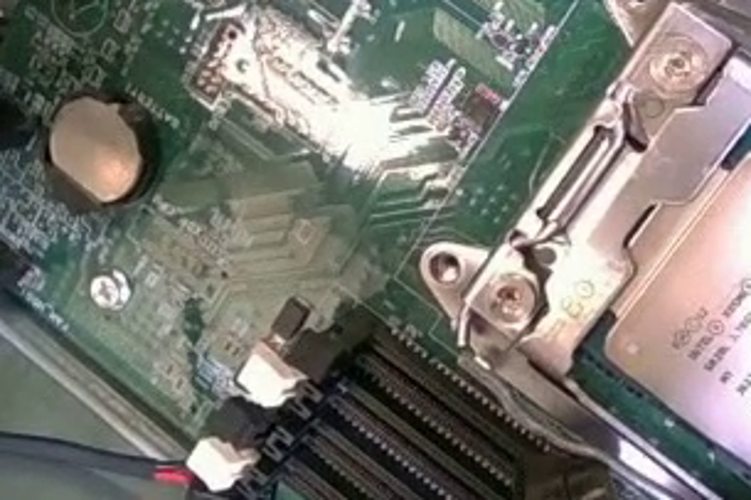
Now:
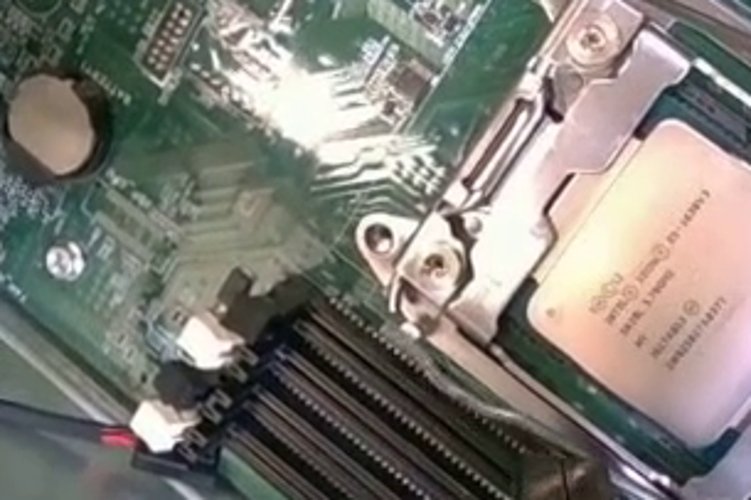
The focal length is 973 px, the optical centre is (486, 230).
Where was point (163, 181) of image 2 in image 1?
[213, 207]
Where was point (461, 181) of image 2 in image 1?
[535, 210]
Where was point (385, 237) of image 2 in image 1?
[451, 267]
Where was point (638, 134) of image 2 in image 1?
[726, 164]
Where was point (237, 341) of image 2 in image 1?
[301, 377]
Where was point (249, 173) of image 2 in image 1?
[305, 200]
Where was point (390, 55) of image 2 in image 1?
[456, 78]
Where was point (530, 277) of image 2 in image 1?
[608, 310]
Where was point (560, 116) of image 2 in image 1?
[641, 145]
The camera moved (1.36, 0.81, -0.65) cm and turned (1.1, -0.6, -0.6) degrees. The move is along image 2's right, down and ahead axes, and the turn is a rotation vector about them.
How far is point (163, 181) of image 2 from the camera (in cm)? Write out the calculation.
Match in image 1: (213, 207)
Lens distortion: small
With the camera's turn undone = (213, 207) rotated by (-1.1, 0.6, 0.6) degrees = (224, 223)
Disparity in x = 224 - 163 = 61 px
Pixels from centre = 224 - 486 = -262 px
Depth = (focal length * move right - pixels from centre * move ahead) / disparity = (973 * 1.36 - (-262) * (-0.65)) / 61 = (1323.28 - 170.3) / 61 = 1152.98 / 61 = 18.9 cm
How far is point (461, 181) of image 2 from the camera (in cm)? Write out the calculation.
Match in image 1: (535, 210)
Lens distortion: small
With the camera's turn undone = (535, 210) rotated by (-1.1, 0.6, 0.6) degrees = (545, 229)
Disparity in x = 545 - 461 = 84 px
Pixels from centre = 545 - 486 = 59 px
Depth = (focal length * move right - pixels from centre * move ahead) / disparity = (973 * 1.36 - 59 * (-0.65)) / 84 = (1323.28 - (-38.35)) / 84 = 1361.63 / 84 = 16.2 cm
